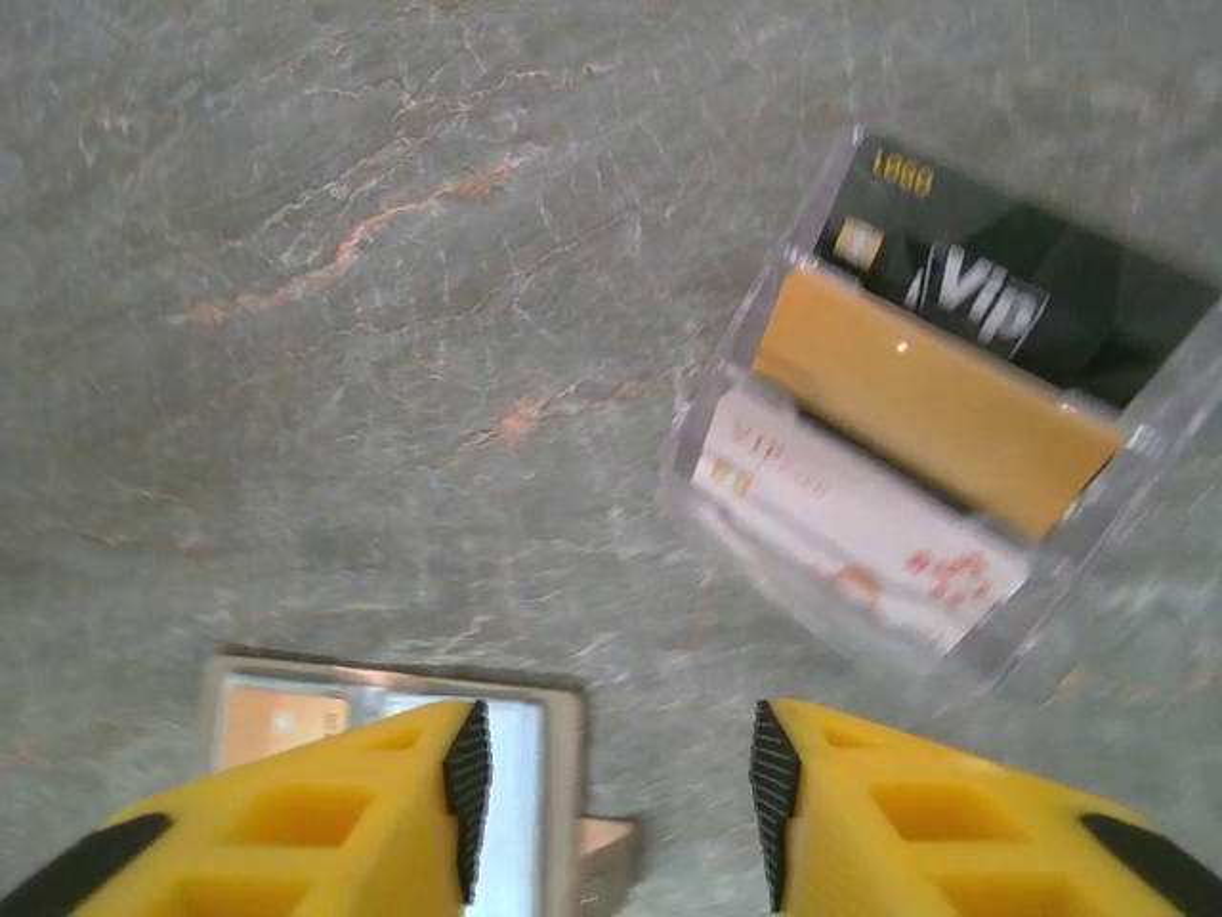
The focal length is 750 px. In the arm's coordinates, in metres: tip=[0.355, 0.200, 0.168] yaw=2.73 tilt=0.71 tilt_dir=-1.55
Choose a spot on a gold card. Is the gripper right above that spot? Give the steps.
Gold card: at (938, 402)
Spot straight below the gripper: (785, 648)
Gap right in the picture: about 0.046 m
Gap up in the picture: about 0.064 m
Picture right, in the arm's axes = (cos(yaw), sin(yaw)) = (cos(2.73), sin(2.73)) = (-0.916, 0.400)
Picture up, in the arm's axes = (-sin(yaw), cos(yaw)) = (-0.400, -0.916)
Move = gap right * picture right + gap up * picture up = 0.046 * (-0.916, 0.400) + 0.064 * (-0.400, -0.916) = (-0.068, -0.040) m
Target = tip + move = (0.355, 0.200) + (-0.068, -0.040) = (0.287, 0.160) m
Length of the move = sqrt((-0.068)^2 + (-0.040)^2) = 0.079 m
Lined up (within 0.02 m)? 0.079 >= 0.02, so no
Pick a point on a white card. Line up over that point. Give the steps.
White card: at (860, 526)
Spot straight below the gripper: (785, 648)
Gap right in the picture: about 0.026 m
Gap up in the picture: about 0.034 m
Picture right, in the arm's axes = (cos(yaw), sin(yaw)) = (cos(2.73), sin(2.73)) = (-0.916, 0.400)
Picture up, in the arm's axes = (-sin(yaw), cos(yaw)) = (-0.400, -0.916)
Move = gap right * picture right + gap up * picture up = 0.026 * (-0.916, 0.400) + 0.034 * (-0.400, -0.916) = (-0.037, -0.021) m
Target = tip + move = (0.355, 0.200) + (-0.037, -0.021) = (0.318, 0.179) m
Length of the move = sqrt((-0.037)^2 + (-0.021)^2) = 0.043 m
Already lined up (within 0.02 m)? 0.043 >= 0.02, so no
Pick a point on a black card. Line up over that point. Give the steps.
Black card: at (1032, 287)
Spot straight below the gripper: (785, 648)
Gap right in the picture: about 0.069 m
Gap up in the picture: about 0.088 m
Picture right, in the arm's axes = (cos(yaw), sin(yaw)) = (cos(2.73), sin(2.73)) = (-0.916, 0.400)
Picture up, in the arm's axes = (-sin(yaw), cos(yaw)) = (-0.400, -0.916)
Move = gap right * picture right + gap up * picture up = 0.069 * (-0.916, 0.400) + 0.088 * (-0.400, -0.916) = (-0.098, -0.053) m
Target = tip + move = (0.355, 0.200) + (-0.098, -0.053) = (0.257, 0.147) m
Length of the move = sqrt((-0.098)^2 + (-0.053)^2) = 0.111 m
Already lined up (within 0.02 m)? 0.111 >= 0.02, so no
